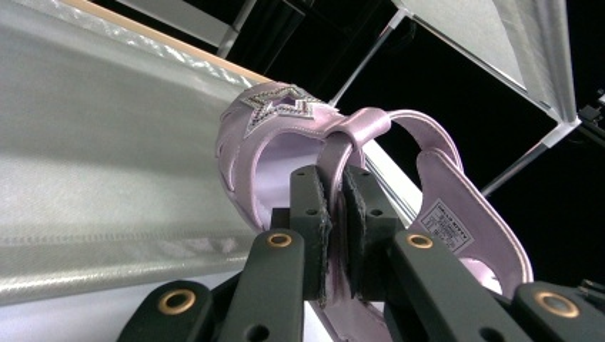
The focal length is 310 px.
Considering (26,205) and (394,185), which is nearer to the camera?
(26,205)

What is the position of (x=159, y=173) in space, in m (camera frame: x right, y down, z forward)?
(-0.089, 0.001, 0.192)

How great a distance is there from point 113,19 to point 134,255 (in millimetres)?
273

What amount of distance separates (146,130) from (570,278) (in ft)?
4.115

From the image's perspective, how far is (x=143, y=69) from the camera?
270 mm

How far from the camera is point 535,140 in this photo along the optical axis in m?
1.017

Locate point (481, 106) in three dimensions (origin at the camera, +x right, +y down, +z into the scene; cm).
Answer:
(64.8, -23.6, 111.6)

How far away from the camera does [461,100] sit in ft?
3.810

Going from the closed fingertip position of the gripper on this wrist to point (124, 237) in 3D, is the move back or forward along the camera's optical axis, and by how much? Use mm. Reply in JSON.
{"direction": "forward", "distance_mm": 33}

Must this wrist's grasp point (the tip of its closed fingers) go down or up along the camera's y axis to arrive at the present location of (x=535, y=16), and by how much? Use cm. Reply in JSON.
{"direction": "up", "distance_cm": 8.9}

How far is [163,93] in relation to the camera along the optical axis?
0.860 feet

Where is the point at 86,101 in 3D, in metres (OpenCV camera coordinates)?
(-0.140, -0.045, 0.199)

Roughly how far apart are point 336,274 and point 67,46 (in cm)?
26.3

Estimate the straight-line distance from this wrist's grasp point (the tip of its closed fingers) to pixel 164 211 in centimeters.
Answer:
10.6

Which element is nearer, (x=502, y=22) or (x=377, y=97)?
(x=502, y=22)

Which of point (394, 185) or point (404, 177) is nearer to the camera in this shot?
point (394, 185)

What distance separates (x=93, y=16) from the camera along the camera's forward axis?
0.924 feet

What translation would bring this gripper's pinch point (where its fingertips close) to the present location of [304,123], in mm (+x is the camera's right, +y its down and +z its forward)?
(-9, -27, 13)

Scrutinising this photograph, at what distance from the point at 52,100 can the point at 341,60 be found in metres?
1.421

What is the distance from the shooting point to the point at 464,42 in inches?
13.09

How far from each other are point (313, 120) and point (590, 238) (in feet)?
3.984

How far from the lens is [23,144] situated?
15.1cm

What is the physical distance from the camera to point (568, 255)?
0.965 metres

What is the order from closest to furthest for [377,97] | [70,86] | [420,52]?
[70,86] < [420,52] < [377,97]

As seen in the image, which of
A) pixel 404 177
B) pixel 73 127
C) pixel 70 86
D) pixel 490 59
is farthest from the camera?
pixel 404 177

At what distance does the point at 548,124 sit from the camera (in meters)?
0.998

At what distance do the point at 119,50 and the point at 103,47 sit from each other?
0.044 feet
